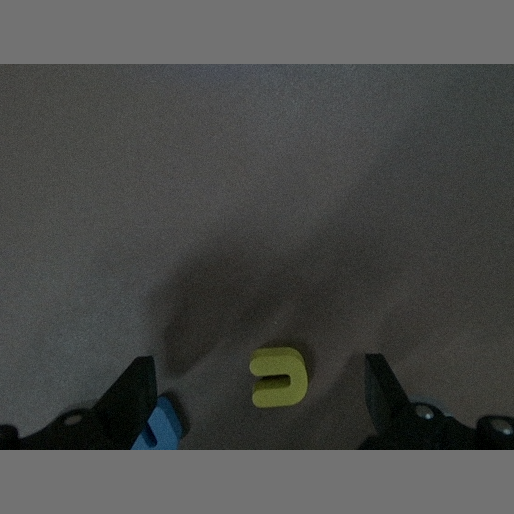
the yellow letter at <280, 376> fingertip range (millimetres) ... 12
